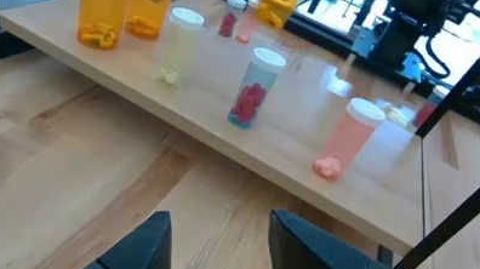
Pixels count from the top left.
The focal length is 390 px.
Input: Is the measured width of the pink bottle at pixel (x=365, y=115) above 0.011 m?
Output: Yes.
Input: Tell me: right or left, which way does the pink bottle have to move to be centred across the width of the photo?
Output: Left.
